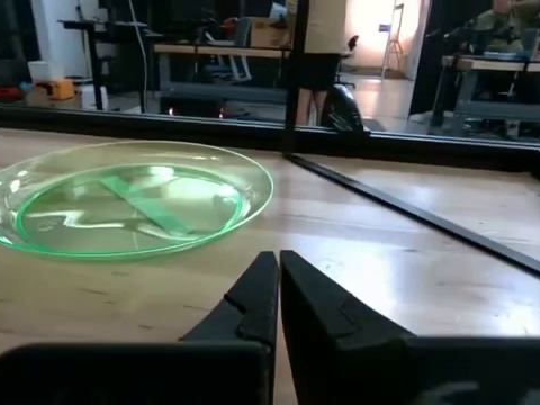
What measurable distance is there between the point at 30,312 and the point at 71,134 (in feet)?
0.852

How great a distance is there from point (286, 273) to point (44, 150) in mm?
281

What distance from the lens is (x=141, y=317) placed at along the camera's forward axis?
0.125m

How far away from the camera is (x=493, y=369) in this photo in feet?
0.124

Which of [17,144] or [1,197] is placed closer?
[1,197]

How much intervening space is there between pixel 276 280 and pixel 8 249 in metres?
0.138

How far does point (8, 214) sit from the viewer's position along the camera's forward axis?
18.7 centimetres

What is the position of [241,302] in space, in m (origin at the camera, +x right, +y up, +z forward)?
(-0.006, -0.020, 0.073)

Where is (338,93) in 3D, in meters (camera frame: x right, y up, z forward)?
(0.063, 0.101, 0.347)

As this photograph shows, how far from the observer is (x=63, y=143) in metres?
0.313

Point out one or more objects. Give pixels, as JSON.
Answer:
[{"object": "table", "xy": [119, 297]}]

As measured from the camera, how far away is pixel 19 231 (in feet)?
0.563

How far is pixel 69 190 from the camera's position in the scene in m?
0.220

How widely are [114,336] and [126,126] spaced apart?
0.896ft

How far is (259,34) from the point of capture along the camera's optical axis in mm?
2635

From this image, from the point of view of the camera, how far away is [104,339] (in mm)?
115

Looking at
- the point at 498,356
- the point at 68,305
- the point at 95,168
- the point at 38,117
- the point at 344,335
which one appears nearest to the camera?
the point at 498,356

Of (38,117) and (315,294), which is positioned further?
(38,117)
